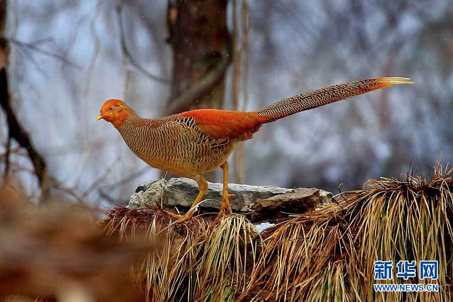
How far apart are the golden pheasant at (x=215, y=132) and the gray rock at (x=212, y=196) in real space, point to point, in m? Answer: 0.226 m.
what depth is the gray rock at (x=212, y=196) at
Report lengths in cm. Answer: 193.3 cm.
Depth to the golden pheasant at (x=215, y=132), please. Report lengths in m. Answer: 1.770 m.
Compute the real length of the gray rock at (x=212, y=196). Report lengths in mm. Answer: 507 mm.
